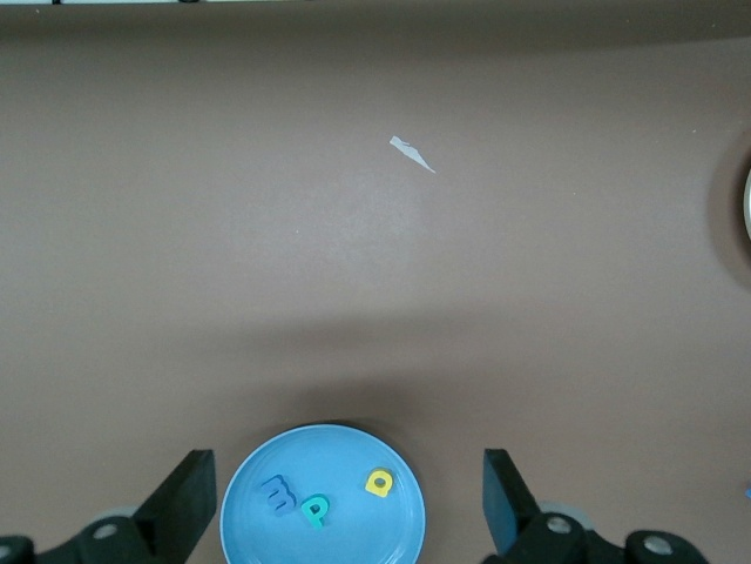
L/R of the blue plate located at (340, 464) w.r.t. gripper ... left
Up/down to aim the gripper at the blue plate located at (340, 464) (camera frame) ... down
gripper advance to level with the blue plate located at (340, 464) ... 28.1 cm
